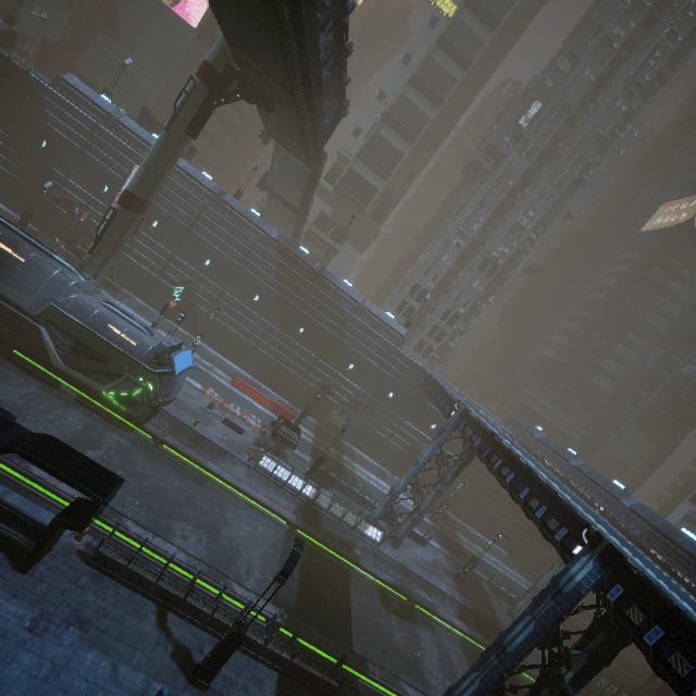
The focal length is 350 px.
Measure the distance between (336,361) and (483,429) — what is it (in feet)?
63.6

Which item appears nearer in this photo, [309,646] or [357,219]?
[309,646]

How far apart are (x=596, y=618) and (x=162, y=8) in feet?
214

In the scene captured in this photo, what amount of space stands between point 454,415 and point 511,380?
146ft

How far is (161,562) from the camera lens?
599 inches

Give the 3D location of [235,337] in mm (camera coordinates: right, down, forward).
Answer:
(-11907, -1093, 36812)

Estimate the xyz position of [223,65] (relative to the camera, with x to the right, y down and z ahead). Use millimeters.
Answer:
(-7604, -17232, 21250)

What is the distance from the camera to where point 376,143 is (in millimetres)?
49625

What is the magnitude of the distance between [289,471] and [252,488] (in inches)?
125

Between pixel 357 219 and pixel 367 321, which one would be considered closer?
pixel 367 321

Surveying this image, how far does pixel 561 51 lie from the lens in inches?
1853

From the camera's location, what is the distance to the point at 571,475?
31.7 m

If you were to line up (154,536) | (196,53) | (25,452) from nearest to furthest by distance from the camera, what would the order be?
(25,452) → (154,536) → (196,53)

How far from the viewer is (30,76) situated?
32062 millimetres

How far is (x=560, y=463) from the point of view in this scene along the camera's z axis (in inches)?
1308

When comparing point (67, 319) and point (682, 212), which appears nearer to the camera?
point (67, 319)

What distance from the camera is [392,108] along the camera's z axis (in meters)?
48.9

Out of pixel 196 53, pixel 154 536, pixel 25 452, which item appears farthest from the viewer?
pixel 196 53

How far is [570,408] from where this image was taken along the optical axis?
2169 inches

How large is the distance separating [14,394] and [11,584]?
11090 millimetres

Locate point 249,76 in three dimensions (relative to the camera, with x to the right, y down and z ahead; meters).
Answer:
(-6.00, -16.53, 21.20)

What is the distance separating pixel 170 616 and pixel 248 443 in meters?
13.6

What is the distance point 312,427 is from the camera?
1436 inches
